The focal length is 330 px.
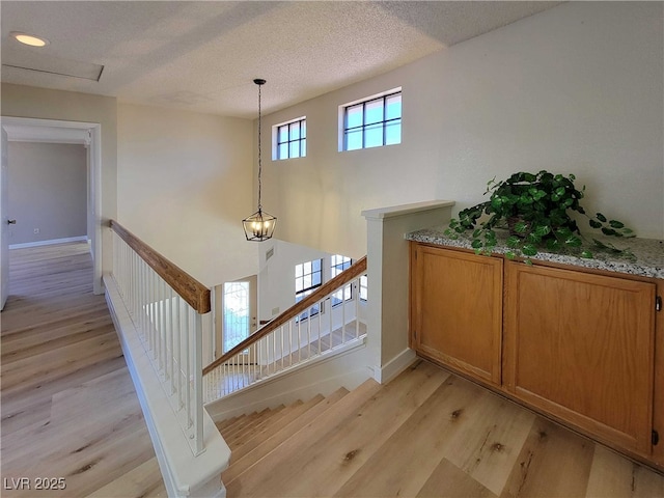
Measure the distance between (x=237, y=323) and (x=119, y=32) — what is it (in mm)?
5318

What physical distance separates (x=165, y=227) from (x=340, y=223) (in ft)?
8.56

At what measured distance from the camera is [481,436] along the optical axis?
1570 millimetres

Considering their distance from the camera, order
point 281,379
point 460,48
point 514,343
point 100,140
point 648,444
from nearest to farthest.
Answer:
1. point 648,444
2. point 514,343
3. point 460,48
4. point 281,379
5. point 100,140

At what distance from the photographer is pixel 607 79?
1.89 meters

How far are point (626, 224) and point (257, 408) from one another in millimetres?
3252

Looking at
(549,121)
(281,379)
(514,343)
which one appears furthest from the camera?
(281,379)

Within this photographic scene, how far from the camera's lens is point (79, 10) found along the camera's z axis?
202cm

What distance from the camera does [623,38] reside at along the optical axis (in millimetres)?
1829

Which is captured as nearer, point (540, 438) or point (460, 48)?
point (540, 438)

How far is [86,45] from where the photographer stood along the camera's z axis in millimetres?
2455

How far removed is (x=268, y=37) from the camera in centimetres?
237

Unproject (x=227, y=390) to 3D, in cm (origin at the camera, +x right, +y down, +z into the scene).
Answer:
(-139, 189, 440)

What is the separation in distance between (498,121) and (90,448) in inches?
124

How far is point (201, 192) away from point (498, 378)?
4549 millimetres

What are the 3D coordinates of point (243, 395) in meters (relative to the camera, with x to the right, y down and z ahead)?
(-0.89, 1.47, 3.29)

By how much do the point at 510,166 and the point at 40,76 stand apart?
4.23m

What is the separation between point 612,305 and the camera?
142cm

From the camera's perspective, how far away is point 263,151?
16.8ft

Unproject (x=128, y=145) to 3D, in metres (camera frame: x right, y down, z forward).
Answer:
(-2.64, -1.33, 4.26)

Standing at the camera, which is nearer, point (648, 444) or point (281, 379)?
point (648, 444)

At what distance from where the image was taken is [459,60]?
2.56m

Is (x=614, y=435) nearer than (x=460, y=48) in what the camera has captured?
Yes
